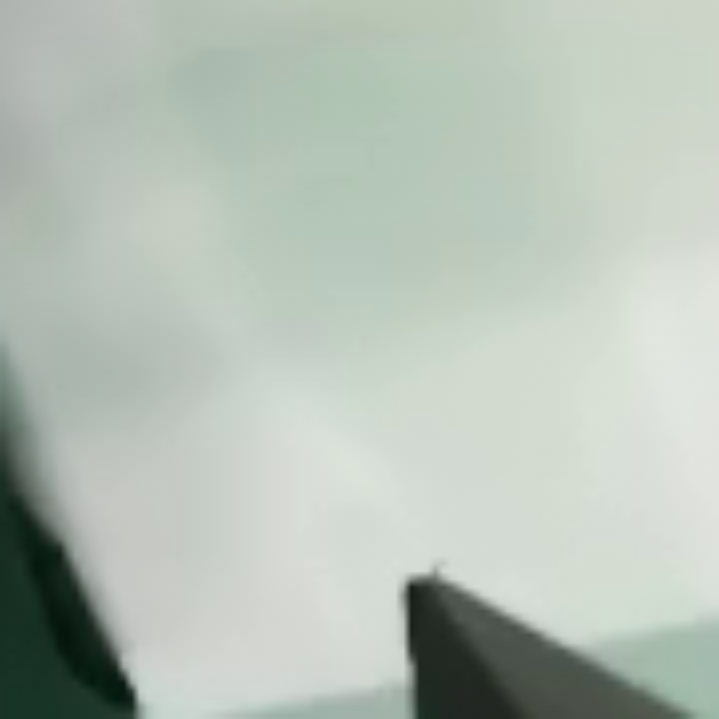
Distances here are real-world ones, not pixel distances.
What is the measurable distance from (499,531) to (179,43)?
2.63 inches

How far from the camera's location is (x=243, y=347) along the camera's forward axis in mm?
216

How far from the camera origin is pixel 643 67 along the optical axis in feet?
0.66

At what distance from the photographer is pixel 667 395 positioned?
20.6 centimetres

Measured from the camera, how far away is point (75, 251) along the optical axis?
8.63 inches

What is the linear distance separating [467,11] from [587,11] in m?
0.01

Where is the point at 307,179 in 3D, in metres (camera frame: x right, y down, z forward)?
(-0.006, -0.021, 0.211)

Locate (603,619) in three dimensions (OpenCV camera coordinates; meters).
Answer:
(0.027, 0.029, 0.213)

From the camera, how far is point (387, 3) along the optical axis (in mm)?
206

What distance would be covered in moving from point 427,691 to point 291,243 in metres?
0.05

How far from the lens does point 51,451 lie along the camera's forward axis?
8.89 inches

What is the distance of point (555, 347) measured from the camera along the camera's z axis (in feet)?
0.68

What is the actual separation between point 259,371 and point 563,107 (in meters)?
0.05

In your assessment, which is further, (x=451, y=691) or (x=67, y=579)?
(x=67, y=579)

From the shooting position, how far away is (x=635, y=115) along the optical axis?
202mm

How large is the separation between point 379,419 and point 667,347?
1.29 inches

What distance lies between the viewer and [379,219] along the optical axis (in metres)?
0.21

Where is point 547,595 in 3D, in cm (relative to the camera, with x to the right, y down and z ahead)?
(2.1, 2.6, 21.4)

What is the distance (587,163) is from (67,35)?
62mm
